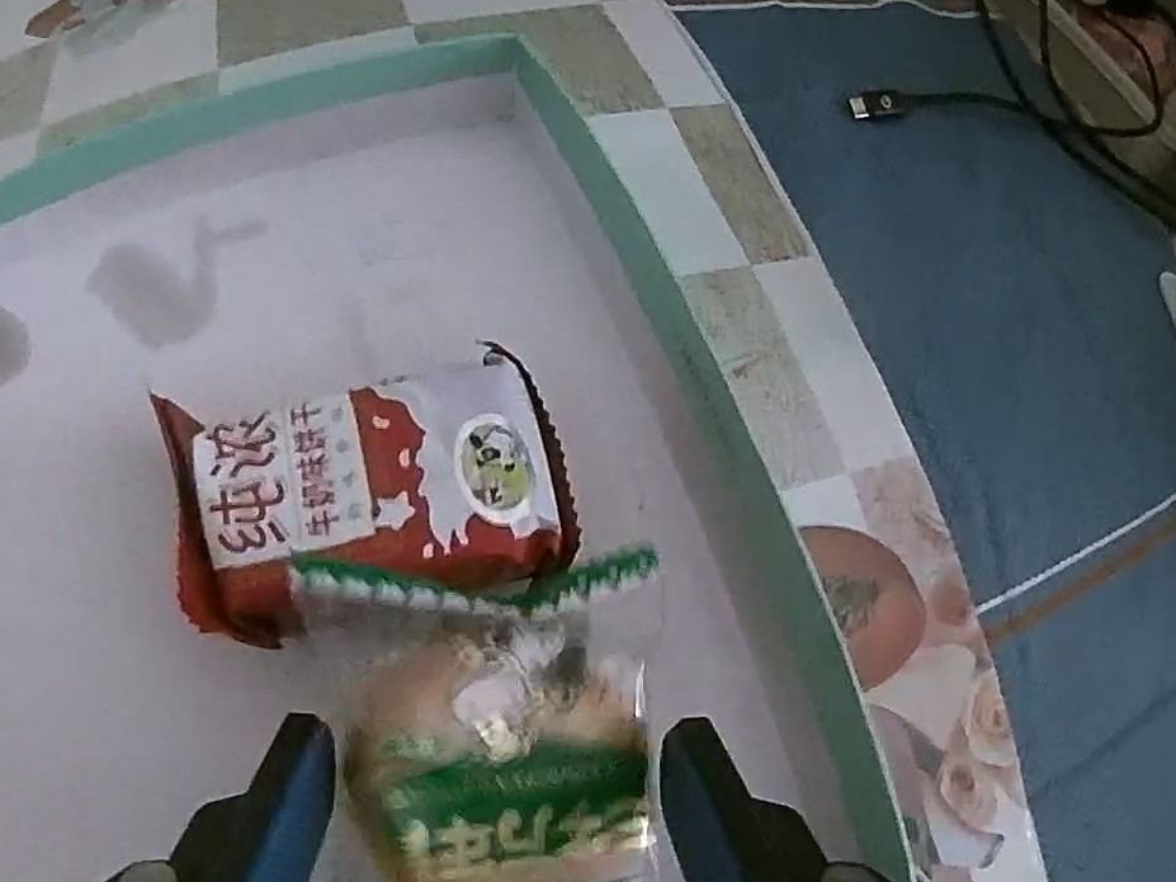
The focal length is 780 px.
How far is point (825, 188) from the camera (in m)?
0.20
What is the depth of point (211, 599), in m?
0.13
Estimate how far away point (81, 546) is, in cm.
15.9
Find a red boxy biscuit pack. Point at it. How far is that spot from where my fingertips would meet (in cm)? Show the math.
Where the fingertips would meet: pixel (495, 741), depth ≈ 12.9 cm
Red boxy biscuit pack: pixel (437, 476), depth ≈ 13.8 cm
Forward = object depth − fingertip depth = 13.8 − 12.9 = 0.9 cm
Right of the fingertips ≈ -1.0 cm
Down from the fingertips ≈ -4.5 cm
Distance = √(forward² + right² + down²) = √(0.9² + (-1.0)² + (-4.5)²) = 4.7 cm
